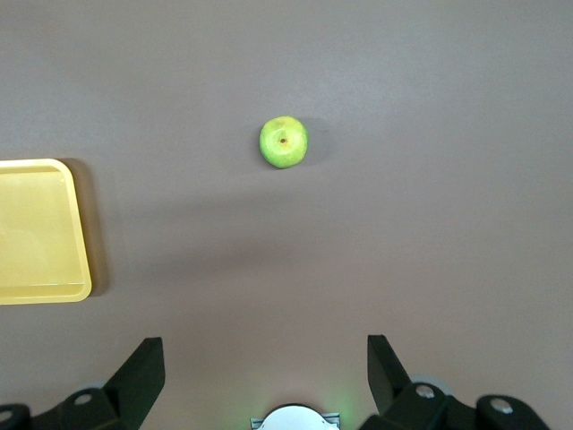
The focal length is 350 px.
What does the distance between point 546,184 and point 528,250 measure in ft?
0.399

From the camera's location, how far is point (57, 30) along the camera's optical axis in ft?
1.840

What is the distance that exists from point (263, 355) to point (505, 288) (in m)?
0.483

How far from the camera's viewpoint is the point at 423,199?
2.015ft

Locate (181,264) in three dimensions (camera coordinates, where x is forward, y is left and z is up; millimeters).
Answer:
(650, 202, -91)

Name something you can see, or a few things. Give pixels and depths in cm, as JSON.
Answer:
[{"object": "apple", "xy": [284, 142], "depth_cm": 53.2}, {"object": "tray", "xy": [40, 231], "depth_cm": 63.7}]

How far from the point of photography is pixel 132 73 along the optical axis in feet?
1.884

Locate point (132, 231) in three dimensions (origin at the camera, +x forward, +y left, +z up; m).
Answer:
(0.637, 0.287, -0.028)

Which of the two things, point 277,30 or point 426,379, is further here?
point 426,379

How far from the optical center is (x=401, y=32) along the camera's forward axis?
0.553m

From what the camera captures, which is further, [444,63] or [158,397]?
[158,397]

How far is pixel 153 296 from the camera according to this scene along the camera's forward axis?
666 mm

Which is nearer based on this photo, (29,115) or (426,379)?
(29,115)

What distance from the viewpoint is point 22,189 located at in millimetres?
619

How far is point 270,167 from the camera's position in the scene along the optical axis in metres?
0.606

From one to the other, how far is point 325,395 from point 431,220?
1.359ft

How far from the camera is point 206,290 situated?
66.2 cm

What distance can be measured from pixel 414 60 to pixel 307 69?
0.174 m
